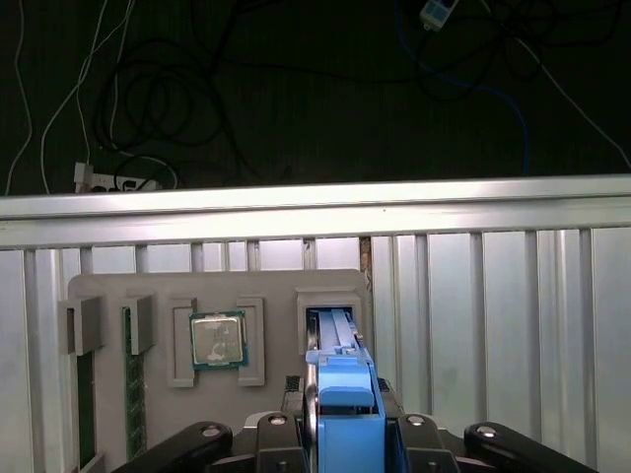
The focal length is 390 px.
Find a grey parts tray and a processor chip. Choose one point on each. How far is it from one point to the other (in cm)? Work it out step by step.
Grey parts tray: pixel (265, 287), depth: about 26.8 cm
Processor chip: pixel (217, 339), depth: about 25.6 cm
Offset across the image: about 4.5 cm
Depth offset = 26.8 - 25.6 = 1.2 cm
Total distance = sqrt(offset across the image^2 + depth offset^2) = sqrt(4.5^2 + 1.2^2) = 4.7 cm
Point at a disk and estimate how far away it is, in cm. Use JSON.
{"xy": [343, 379], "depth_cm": 12.3}
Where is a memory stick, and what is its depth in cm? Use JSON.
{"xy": [129, 385], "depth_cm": 24.5}
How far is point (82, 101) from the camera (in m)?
1.101
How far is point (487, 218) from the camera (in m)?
0.278
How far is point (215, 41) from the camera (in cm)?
108.9
